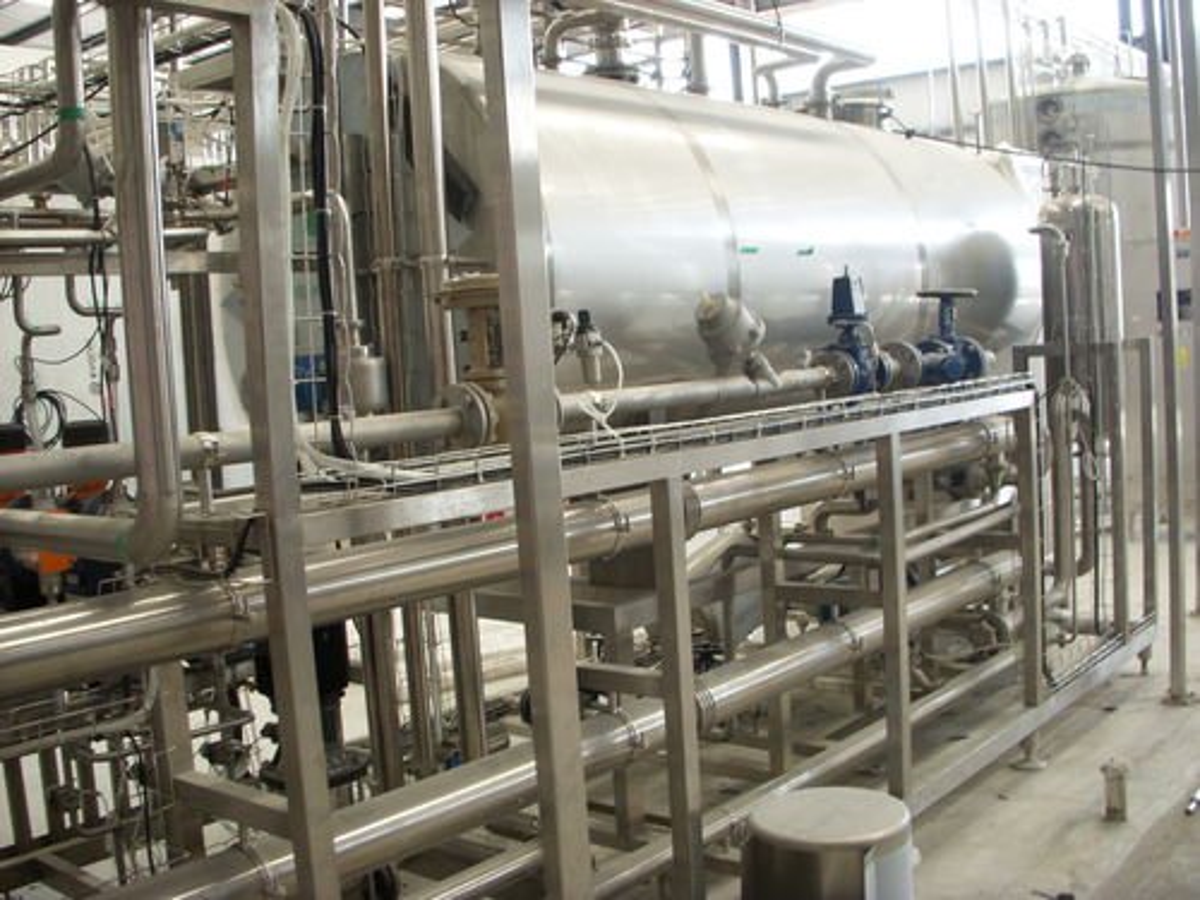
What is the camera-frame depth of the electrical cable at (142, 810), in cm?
250.1
